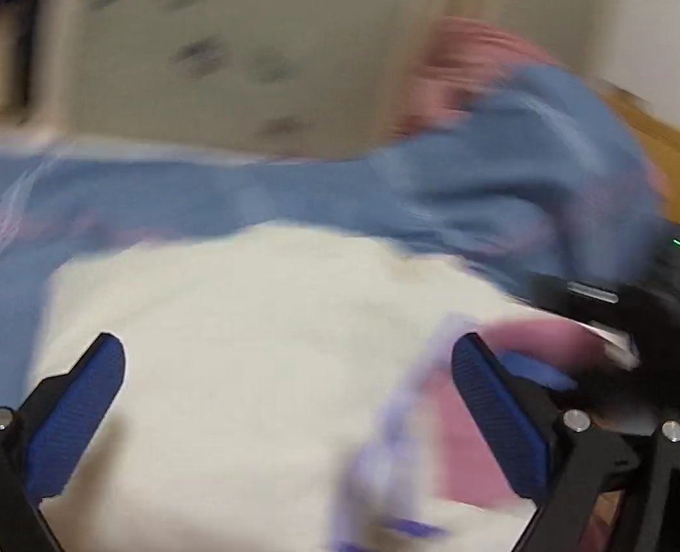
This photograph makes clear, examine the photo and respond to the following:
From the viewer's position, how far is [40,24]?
0.464 m

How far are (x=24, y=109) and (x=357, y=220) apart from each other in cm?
69.8

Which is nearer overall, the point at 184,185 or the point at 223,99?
the point at 184,185

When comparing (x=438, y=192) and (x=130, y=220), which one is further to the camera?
(x=438, y=192)

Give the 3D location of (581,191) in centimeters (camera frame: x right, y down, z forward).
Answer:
(39.1, -11.8, 54.8)

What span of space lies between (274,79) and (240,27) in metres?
0.139

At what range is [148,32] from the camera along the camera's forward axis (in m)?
0.576

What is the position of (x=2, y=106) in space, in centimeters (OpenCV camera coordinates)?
(-67.2, -32.2, 53.7)

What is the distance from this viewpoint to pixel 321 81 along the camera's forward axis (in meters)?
0.822

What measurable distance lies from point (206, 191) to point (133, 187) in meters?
0.098

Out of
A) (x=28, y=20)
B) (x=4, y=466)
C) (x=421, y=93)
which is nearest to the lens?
(x=4, y=466)

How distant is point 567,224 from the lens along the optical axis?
0.570 m

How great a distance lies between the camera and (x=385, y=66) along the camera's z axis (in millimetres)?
875

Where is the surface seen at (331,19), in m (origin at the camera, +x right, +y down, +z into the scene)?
(-0.003, -0.548, 0.739)

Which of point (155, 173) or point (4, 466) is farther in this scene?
point (155, 173)

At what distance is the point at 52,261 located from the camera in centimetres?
27.6

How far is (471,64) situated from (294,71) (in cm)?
38.3

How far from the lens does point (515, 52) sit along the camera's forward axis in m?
0.649

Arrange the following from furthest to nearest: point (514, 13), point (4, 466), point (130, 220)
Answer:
point (514, 13) → point (130, 220) → point (4, 466)

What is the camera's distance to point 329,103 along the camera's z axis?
0.865m

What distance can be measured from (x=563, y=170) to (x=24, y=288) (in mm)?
705

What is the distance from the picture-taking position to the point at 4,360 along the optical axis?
194 millimetres

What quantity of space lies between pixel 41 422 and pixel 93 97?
2.491 feet
